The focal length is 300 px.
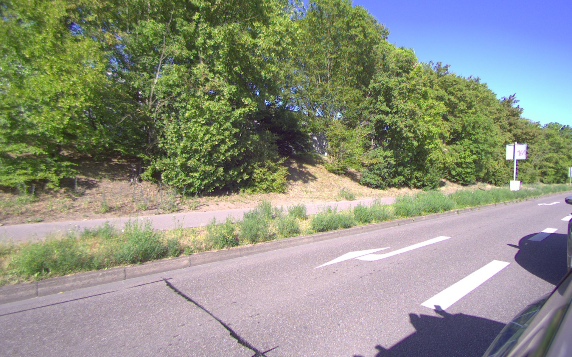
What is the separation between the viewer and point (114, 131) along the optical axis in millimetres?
9621

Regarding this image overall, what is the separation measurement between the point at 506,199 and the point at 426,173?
4823 millimetres

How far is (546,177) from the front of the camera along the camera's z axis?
188 ft

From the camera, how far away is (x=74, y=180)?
9.30 meters

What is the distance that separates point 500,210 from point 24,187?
18258mm

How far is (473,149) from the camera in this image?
2771cm

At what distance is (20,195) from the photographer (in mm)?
7879

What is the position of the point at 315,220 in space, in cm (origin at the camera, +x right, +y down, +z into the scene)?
(85, 109, 750)

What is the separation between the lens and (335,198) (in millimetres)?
14134

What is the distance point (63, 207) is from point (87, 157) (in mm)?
3639

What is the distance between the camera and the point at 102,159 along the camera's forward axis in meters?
11.1

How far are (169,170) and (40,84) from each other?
153 inches

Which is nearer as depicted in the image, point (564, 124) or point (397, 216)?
point (397, 216)

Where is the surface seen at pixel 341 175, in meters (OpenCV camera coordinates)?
(3.66, 0.05, 18.18)

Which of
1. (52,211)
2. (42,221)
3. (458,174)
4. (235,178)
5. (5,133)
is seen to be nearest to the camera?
(42,221)

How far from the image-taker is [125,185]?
992 cm

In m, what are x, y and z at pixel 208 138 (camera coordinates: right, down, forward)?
(-2.51, -1.21, 10.02)

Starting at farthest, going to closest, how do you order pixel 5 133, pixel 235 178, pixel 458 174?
pixel 458 174 → pixel 235 178 → pixel 5 133

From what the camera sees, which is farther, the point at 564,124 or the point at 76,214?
the point at 564,124

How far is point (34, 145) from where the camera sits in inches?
371

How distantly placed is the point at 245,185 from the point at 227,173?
1773 millimetres

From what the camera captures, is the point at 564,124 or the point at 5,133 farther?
the point at 564,124

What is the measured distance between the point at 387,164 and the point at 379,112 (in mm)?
3038
